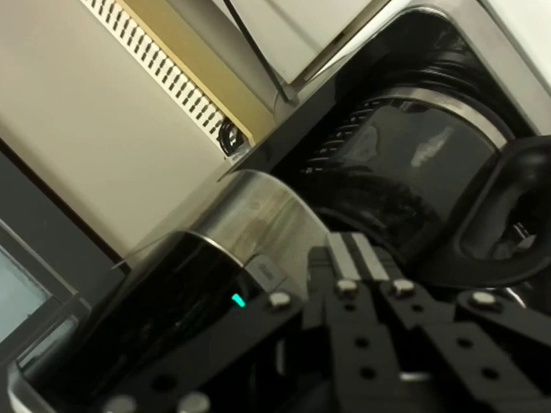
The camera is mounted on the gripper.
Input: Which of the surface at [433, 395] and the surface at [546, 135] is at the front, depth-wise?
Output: The nearer to the camera, of the surface at [433, 395] and the surface at [546, 135], is the surface at [433, 395].
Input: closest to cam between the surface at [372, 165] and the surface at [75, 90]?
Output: Of the surface at [372, 165] and the surface at [75, 90], the camera is closer to the surface at [372, 165].
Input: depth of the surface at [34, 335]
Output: The estimated depth of the surface at [34, 335] from the camera is 49.7 cm.
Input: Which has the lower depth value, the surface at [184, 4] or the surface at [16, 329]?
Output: Of the surface at [184, 4] and the surface at [16, 329], the shallower in depth is the surface at [16, 329].
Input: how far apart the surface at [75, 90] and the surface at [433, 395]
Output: From the surface at [75, 90] to the surface at [433, 395] it is 59.2 cm.
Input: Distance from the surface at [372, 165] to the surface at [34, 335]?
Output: The distance of the surface at [34, 335] from the surface at [372, 165] is about 41.2 cm.
